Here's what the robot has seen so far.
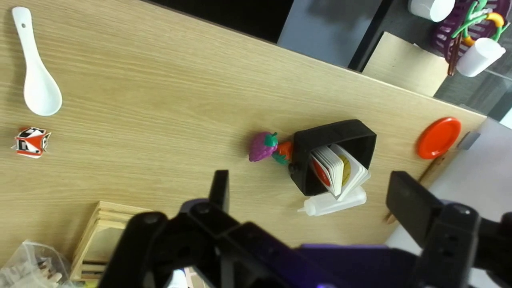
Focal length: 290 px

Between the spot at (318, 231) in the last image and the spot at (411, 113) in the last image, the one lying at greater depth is the spot at (318, 231) in the last image.
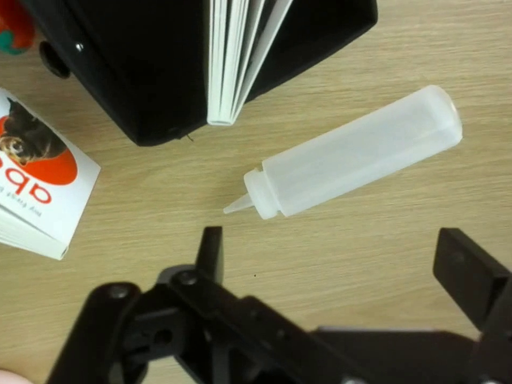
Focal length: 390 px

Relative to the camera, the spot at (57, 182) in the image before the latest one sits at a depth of 51.5 centimetres.
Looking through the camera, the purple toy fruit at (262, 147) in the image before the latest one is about 57.9 centimetres away.
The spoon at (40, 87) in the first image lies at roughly 41.0 centimetres from the camera.
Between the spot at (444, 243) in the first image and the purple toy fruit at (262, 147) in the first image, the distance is 49.2 centimetres.
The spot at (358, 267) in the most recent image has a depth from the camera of 43.6 centimetres.
